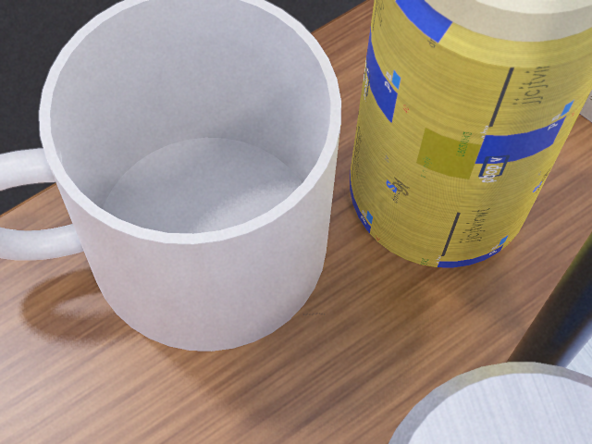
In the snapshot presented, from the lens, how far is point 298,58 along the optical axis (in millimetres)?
318

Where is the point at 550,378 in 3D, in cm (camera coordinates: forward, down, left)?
(24.2, 3.6, -5.9)

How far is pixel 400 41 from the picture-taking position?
0.270m

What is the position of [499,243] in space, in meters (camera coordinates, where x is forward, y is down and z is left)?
(0.361, 0.008, -0.071)

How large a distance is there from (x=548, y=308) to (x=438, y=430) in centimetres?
7.0

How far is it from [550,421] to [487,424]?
15 mm

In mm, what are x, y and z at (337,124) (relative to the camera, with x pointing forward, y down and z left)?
(294, -28, -12)

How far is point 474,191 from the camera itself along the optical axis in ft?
1.029

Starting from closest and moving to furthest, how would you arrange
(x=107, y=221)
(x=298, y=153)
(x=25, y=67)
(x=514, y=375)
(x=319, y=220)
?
(x=514, y=375), (x=107, y=221), (x=319, y=220), (x=298, y=153), (x=25, y=67)

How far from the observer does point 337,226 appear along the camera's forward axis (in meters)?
0.380

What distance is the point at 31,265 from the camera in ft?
1.217

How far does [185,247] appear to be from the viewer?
27.9 centimetres

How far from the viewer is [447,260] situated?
0.361m

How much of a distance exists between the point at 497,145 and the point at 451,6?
0.055 meters

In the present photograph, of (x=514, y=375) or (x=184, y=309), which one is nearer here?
(x=514, y=375)

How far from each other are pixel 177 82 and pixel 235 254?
8.9cm

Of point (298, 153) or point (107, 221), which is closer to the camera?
point (107, 221)

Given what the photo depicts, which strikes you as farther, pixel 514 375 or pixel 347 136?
pixel 347 136

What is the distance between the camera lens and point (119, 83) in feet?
1.109

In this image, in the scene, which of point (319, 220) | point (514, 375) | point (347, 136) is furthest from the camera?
point (347, 136)

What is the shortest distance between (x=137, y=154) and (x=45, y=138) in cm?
9.1

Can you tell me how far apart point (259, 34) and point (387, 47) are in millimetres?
57

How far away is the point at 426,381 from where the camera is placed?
35.5 centimetres
